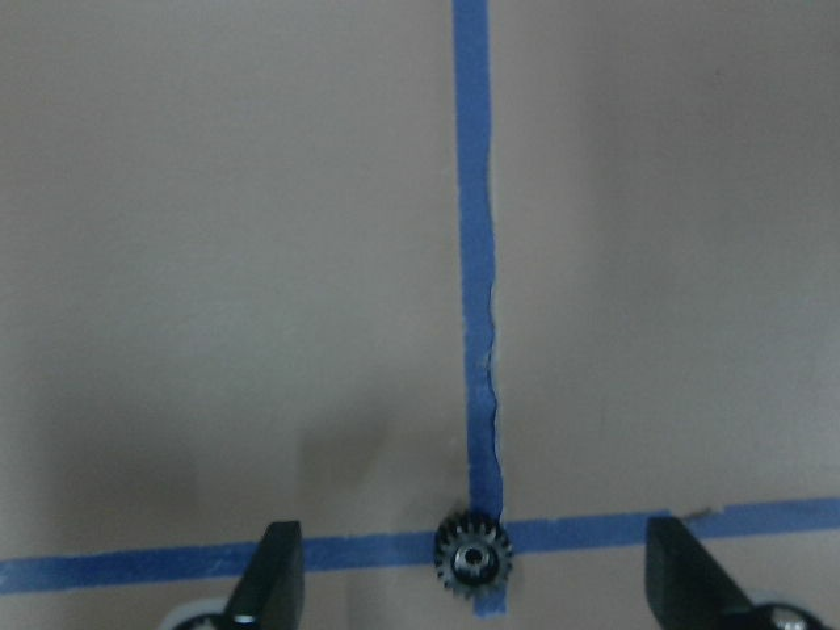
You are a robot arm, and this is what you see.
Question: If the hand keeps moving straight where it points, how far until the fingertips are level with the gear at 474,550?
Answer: 13 mm.

